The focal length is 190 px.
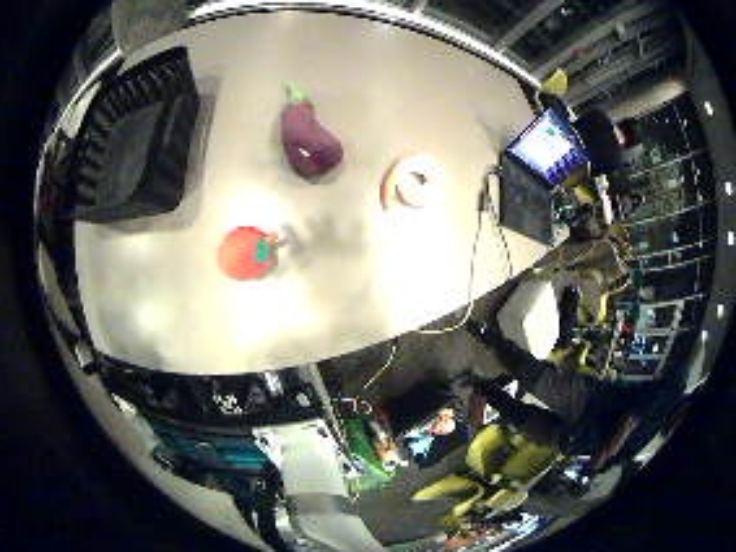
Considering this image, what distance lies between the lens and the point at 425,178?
0.371 meters

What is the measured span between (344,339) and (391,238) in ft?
0.698

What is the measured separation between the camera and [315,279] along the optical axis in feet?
1.131

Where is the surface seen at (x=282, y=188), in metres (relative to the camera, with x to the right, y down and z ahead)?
(-0.158, -0.146, 0.310)

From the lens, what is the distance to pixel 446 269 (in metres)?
0.424

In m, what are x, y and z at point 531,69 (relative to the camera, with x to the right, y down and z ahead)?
(2.437, -2.808, 1.081)

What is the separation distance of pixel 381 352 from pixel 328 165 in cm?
110.4

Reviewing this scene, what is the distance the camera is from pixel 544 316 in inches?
44.61

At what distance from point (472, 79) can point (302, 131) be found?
728 mm

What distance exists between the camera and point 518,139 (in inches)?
15.06

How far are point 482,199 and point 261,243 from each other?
0.517 m

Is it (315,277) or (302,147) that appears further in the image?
(315,277)

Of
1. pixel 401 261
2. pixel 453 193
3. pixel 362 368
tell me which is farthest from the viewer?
pixel 362 368

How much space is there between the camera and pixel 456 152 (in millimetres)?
411

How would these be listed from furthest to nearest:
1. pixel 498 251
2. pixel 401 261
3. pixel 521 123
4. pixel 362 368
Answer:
pixel 362 368 → pixel 521 123 → pixel 498 251 → pixel 401 261

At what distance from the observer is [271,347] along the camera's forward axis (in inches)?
13.11

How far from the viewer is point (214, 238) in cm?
28.6

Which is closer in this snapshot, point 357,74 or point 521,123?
point 357,74

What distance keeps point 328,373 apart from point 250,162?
109.9 centimetres

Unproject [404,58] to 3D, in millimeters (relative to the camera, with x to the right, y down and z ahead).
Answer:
(97, -634, 335)

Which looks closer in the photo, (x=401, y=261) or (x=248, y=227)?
(x=248, y=227)

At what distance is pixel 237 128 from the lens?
0.870 ft

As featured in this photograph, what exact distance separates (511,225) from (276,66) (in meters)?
0.763
